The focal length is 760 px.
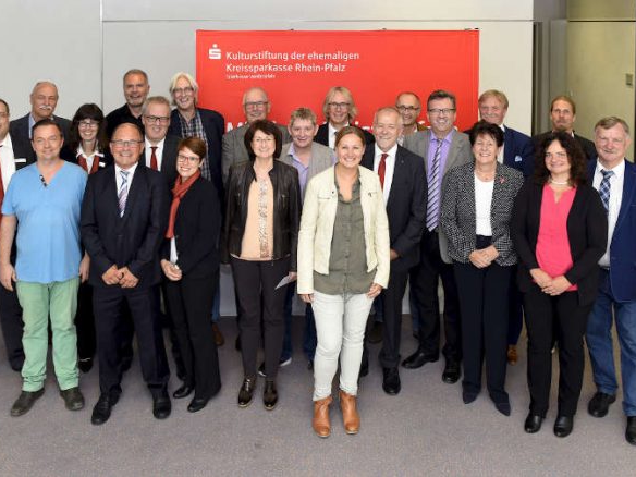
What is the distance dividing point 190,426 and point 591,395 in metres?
2.28

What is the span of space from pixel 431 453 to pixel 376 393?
0.78m

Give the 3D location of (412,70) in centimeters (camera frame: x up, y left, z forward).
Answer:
(126, -70, 569)

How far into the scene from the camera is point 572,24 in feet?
39.2

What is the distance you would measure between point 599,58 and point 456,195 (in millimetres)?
8833

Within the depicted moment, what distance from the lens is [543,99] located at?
11385mm

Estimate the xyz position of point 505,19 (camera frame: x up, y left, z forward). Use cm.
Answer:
(175, -149, 607)

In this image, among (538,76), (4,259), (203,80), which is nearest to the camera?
(4,259)

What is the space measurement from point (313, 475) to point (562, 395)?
1382mm

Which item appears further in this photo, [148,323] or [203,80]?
[203,80]

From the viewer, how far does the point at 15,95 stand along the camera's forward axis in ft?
24.1

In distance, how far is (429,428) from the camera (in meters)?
3.98

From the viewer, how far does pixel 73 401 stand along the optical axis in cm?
420

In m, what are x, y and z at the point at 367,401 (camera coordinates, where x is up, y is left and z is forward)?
(-0.93, -0.28, 4.33)

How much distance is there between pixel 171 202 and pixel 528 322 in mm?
1970

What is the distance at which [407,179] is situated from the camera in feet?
14.2

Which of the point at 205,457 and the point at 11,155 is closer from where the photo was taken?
the point at 205,457

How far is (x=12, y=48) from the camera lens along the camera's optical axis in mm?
7259

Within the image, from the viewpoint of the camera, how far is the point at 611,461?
3.62 m

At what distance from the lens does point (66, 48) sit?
22.5 feet

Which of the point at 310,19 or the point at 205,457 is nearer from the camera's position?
the point at 205,457

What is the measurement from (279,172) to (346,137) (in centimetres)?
49

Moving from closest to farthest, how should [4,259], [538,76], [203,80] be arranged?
[4,259] < [203,80] < [538,76]
